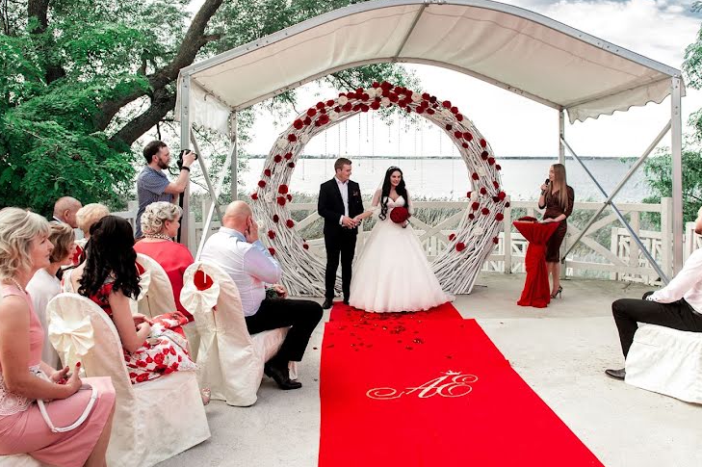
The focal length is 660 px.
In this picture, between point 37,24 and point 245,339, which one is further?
point 37,24

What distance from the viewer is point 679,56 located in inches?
497

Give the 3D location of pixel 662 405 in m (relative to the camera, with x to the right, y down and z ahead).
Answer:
(1.95, 1.08, 4.13)

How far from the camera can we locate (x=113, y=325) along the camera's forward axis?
304 cm

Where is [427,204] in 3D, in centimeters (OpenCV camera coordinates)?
(111, -42, 962)

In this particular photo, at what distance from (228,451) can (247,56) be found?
3.65 meters

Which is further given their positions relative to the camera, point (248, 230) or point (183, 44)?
point (183, 44)

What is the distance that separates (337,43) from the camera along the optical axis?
6857mm

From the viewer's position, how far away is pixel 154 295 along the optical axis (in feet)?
13.0

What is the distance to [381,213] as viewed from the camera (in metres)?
7.24

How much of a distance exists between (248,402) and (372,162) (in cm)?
544

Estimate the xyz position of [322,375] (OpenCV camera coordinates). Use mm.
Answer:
(-216, 1059, 4925)

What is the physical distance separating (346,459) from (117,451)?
1.13 m

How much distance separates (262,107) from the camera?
13321 millimetres

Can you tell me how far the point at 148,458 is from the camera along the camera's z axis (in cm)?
333

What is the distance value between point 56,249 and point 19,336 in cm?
78

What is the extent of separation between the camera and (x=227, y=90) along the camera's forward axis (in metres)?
7.12

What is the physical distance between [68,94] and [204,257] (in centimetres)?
529

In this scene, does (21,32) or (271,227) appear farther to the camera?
(21,32)

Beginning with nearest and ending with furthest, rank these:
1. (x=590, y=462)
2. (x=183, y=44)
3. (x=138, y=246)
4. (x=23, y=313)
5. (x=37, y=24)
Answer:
(x=23, y=313), (x=590, y=462), (x=138, y=246), (x=37, y=24), (x=183, y=44)

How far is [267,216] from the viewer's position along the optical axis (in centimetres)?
800

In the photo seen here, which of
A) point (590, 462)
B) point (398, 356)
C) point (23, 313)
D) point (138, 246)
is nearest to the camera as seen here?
point (23, 313)

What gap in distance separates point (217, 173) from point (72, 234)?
34.5 ft
